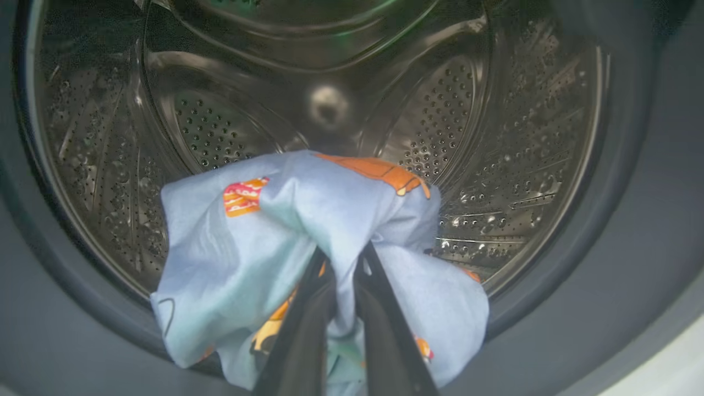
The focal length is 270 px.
**The spot at (119, 366) — depth?**
~157 millimeters

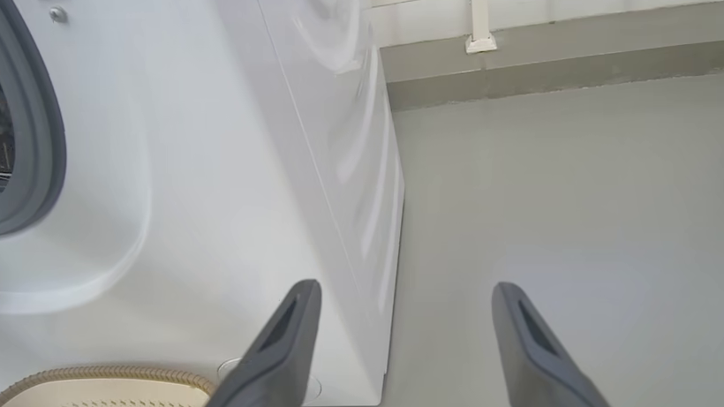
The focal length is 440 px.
**The spot at (592, 199) — depth?**
~654 millimeters

